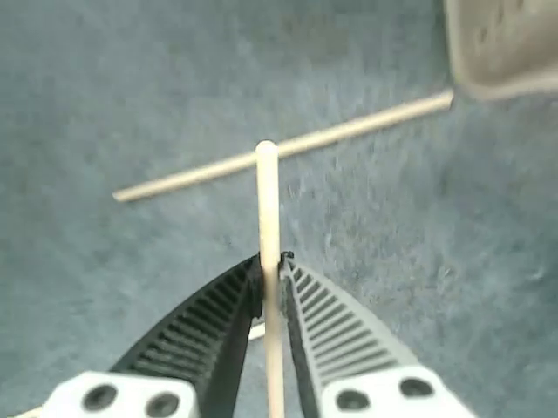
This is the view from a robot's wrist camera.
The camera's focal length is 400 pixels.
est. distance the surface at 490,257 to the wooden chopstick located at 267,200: 160mm
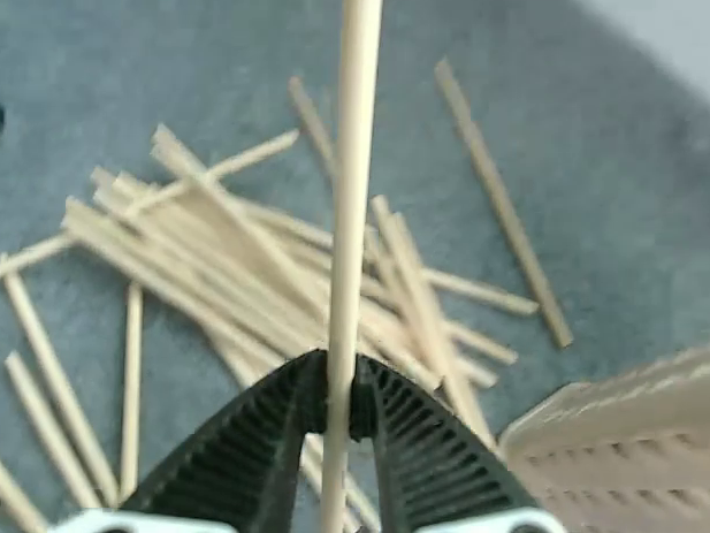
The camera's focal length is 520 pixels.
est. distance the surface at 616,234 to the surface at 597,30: 179mm
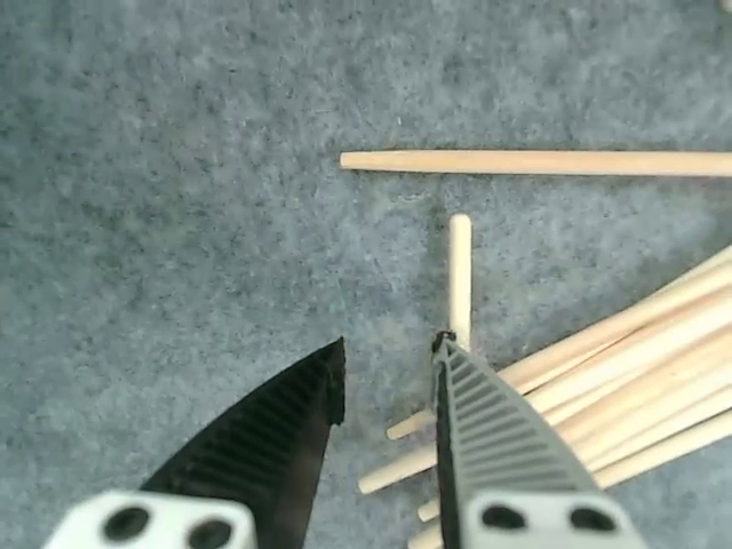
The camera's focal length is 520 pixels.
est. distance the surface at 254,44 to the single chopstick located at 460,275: 83mm
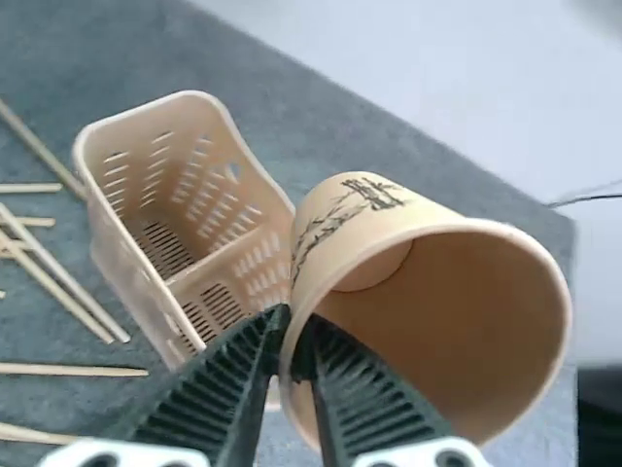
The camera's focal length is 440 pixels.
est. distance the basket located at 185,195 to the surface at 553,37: 376mm
